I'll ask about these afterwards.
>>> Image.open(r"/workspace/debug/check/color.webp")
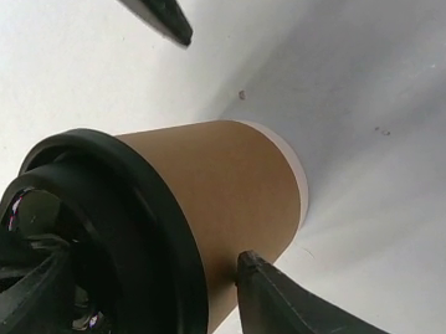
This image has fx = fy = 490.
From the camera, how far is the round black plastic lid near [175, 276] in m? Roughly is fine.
Around 0.13 m

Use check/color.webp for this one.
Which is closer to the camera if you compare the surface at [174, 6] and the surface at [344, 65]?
The surface at [174, 6]

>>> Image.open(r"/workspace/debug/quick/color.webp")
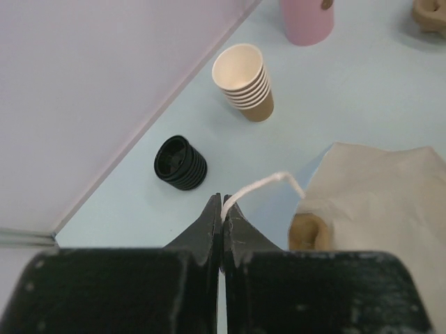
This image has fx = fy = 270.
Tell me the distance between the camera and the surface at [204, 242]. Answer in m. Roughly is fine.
Around 0.08 m

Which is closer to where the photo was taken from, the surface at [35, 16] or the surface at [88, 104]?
The surface at [35, 16]

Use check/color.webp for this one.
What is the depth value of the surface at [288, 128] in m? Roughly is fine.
Around 0.21 m

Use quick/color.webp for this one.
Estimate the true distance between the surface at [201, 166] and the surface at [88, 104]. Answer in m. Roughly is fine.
Around 0.28 m

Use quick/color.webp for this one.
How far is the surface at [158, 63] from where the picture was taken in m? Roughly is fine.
Around 0.62 m

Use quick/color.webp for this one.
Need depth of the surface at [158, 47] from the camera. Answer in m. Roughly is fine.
Around 0.60 m

